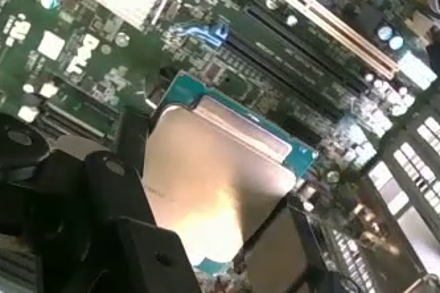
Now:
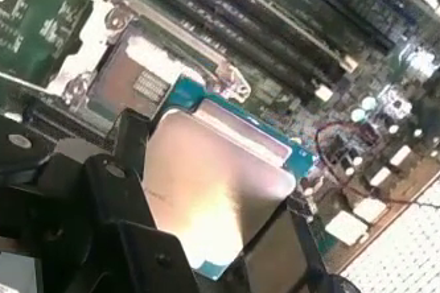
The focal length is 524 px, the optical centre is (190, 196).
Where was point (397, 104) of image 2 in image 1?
hidden
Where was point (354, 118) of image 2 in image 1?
hidden
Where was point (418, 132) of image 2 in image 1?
hidden
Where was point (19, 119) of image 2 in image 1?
out of view
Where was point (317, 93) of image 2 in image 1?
hidden
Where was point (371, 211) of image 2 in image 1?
out of view
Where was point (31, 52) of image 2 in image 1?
out of view
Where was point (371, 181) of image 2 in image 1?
hidden
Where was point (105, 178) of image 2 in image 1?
on the gripper
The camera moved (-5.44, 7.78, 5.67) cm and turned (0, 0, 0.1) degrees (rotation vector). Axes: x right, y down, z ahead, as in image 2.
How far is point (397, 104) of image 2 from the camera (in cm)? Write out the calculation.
In image 1: hidden, so can't triangulate
Depth by eye: about 31.7 cm
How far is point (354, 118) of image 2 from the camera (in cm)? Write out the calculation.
In image 1: hidden, so can't triangulate
Depth by eye: about 31.3 cm
